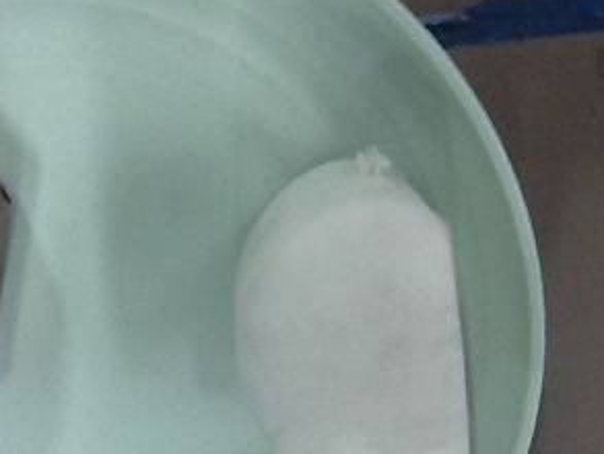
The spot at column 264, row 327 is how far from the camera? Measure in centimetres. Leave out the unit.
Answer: 17.8
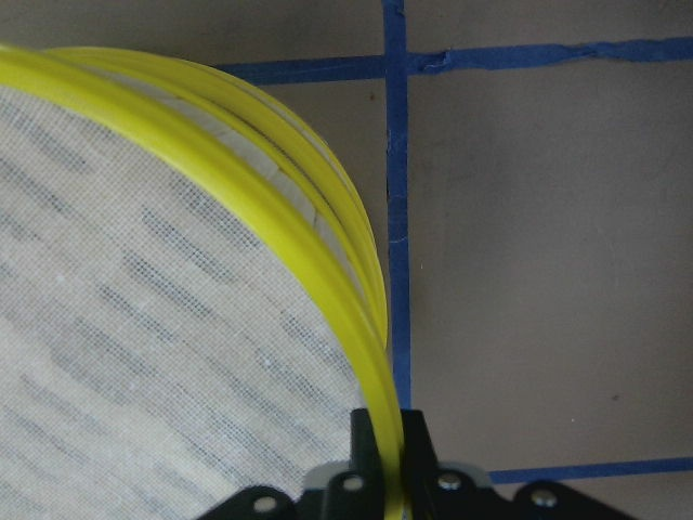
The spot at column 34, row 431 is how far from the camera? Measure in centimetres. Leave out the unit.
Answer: 17.1
